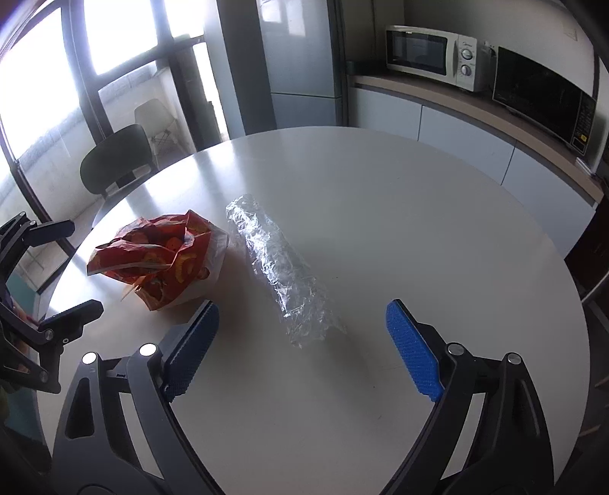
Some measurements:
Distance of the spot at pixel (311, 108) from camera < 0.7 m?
No.
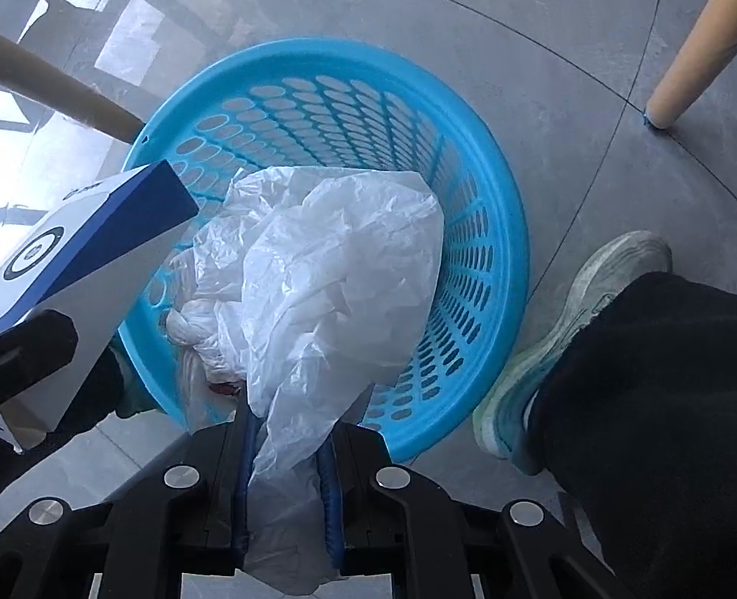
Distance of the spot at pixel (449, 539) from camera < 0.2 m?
Yes.
